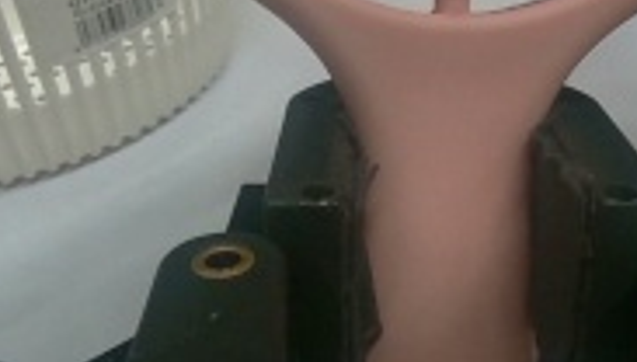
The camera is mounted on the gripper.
Can you tell me whether the point at (78, 193) or the pink handle near (447, 276) is closer to the camera? -> The pink handle near (447, 276) sits closer.
Which is at a greater distance from the camera, the point at (46, 67) or the point at (328, 349)? -> Looks like the point at (46, 67).
Taking 65 millimetres as the threshold, is the point at (471, 276) beyond it from the camera? -> Yes
Work out how far the point at (161, 325) is from the point at (203, 342). Report lengths in millimeters. -> About 5 millimetres apart.
